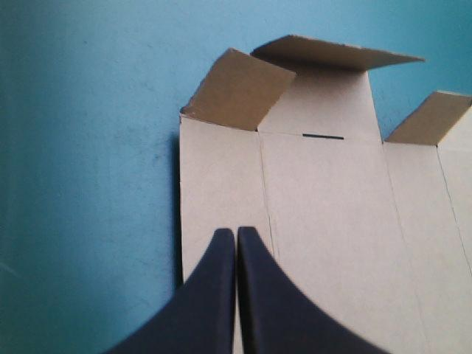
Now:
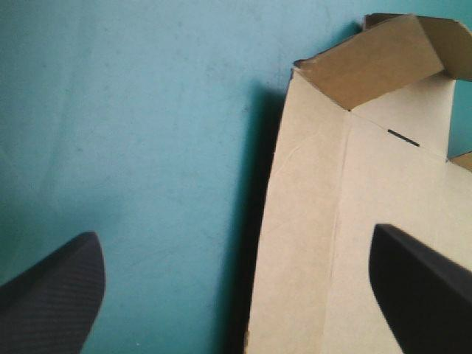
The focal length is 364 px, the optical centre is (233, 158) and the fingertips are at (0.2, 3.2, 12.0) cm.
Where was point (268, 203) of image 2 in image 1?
[184, 223]
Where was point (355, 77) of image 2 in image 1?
[233, 105]
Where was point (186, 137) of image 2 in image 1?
[107, 193]
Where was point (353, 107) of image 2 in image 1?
[256, 126]
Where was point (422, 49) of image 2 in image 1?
[263, 67]
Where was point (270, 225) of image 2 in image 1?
[190, 240]
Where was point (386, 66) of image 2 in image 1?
[248, 88]
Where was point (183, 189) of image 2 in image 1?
[112, 231]
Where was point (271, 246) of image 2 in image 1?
[196, 257]
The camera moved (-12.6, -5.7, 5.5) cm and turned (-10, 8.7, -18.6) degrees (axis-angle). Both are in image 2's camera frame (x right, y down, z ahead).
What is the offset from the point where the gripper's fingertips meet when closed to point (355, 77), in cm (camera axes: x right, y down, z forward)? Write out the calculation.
In image 1: (233, 105)
Lens distortion: small
Without the rotation = (233, 105) rotated by (10, -8.7, 18.6) degrees = (205, 32)
Disparity in x = 205 − 355 = -150 px
Pixels from centre = 205 − 233 = -28 px
Depth = (focal length × move right − pixels from centre × move ahead) ÷ disparity = (364 × (-12.6) − (-28) × 5.5) ÷ (-150) = (-4586.4 − (-154)) ÷ (-150) = -4432.4 ÷ (-150) = 29.5 cm
Right of the camera = (x − centre x) × depth ÷ focal length = (355 − 233) × 29.5 ÷ 364 = 9.9 cm
Down from the camera = (y − centre y) × depth ÷ focal length = (77 − 158) × 29.5 ÷ 364 = -6.6 cm
From the fingertips = (right, down, depth) − fingertips = (9.9, -6.6, 29.5) − (0.2, 3.2, 12.0) = (9.7, -9.8, 17.5) cm
Between the fingers? no
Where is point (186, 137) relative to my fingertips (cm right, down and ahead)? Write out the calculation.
In image 1: (107, 193)
Lens distortion: small
Without the rotation = (107, 193) rotated by (10, -8.7, 18.6) degrees = (46, 76)
Disparity in x = 46 − 186 = -140 px
Pixels from centre = 46 − 233 = -187 px
Depth = (focal length × move right − pixels from centre × move ahead) ÷ disparity = (364 × (-12.6) − (-187) × 5.5) ÷ (-140) = (-4586.4 − (-1028.5)) ÷ (-140) = -3557.9 ÷ (-140) = 25.4 cm
Right of the camera = (x − centre x) × depth ÷ focal length = (186 − 233) × 25.4 ÷ 364 = -3.3 cm
Down from the camera = (y − centre y) × depth ÷ focal length = (137 − 158) × 25.4 ÷ 364 = -1.5 cm
From the fingertips = (right, down, depth) − fingertips = (-3.3, -1.5, 25.4) − (0.2, 3.2, 12.0) = (-3.5, -4.7, 13.4) cm
Between the fingers? no
